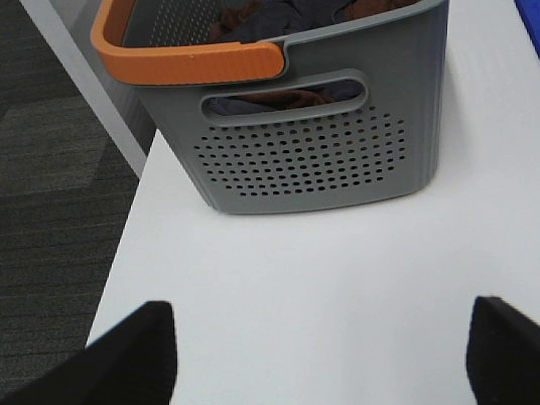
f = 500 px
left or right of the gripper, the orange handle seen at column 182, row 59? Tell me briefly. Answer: Looks like left.
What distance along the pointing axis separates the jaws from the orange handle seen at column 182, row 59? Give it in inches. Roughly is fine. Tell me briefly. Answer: Still 9 inches.
